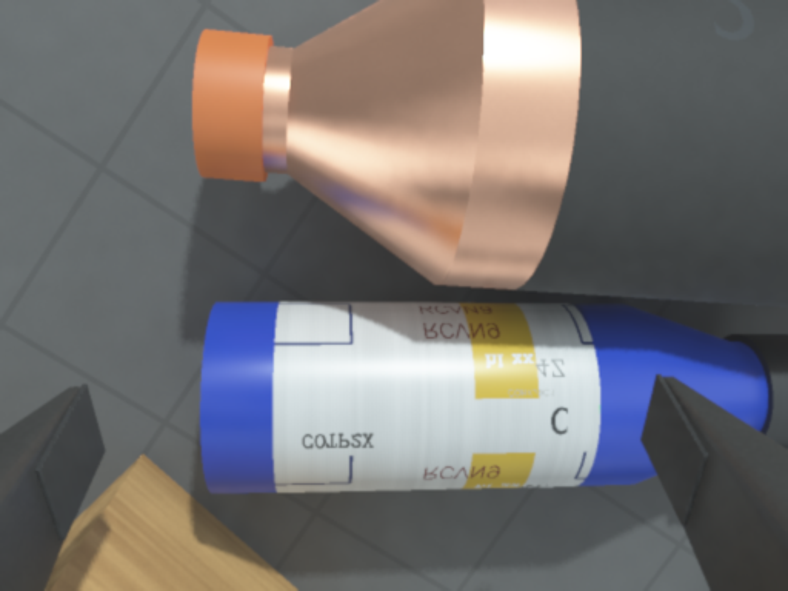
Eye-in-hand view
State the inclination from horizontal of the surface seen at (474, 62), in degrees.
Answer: 36°
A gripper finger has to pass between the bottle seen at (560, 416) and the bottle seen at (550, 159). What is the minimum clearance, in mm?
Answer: 5 millimeters
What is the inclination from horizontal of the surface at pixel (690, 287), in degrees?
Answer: 60°
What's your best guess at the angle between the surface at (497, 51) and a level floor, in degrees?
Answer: 18°
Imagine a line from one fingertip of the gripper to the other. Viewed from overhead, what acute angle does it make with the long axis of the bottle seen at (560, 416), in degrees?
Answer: 2°
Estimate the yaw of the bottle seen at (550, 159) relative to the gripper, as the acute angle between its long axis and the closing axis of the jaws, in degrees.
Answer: 5°
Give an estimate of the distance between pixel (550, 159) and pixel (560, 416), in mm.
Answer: 60 millimeters
